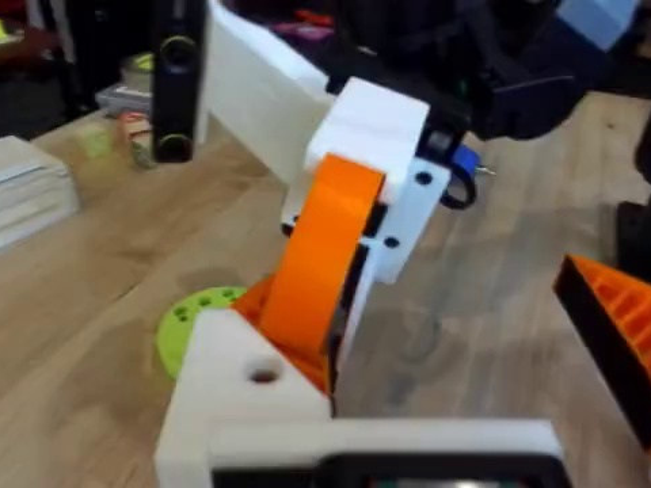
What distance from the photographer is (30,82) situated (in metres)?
3.24

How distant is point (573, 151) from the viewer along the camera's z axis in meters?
0.66

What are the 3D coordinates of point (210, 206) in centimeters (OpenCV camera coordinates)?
(-12.2, -4.0, 52.7)

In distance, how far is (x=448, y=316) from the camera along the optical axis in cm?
40.2

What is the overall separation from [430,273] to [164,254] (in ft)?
0.81

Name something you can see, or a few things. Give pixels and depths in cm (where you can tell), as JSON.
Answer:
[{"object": "lime-green disc", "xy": [175, 338], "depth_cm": 35.3}, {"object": "bare white holder", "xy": [240, 387]}]

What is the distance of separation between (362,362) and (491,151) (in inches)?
15.85

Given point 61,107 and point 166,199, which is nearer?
point 166,199

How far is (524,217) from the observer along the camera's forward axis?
0.53 m

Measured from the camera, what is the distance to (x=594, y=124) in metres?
0.73

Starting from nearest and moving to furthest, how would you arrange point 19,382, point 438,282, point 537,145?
1. point 19,382
2. point 438,282
3. point 537,145

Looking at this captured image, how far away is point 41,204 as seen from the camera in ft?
1.62

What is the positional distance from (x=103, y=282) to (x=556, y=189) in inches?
19.42

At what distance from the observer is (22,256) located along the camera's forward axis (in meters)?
0.45

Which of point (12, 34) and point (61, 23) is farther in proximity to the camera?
point (61, 23)

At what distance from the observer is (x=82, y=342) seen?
37.3cm

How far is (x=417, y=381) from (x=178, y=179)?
36.5cm

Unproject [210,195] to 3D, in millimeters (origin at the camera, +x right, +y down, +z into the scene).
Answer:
(-126, -53, 545)
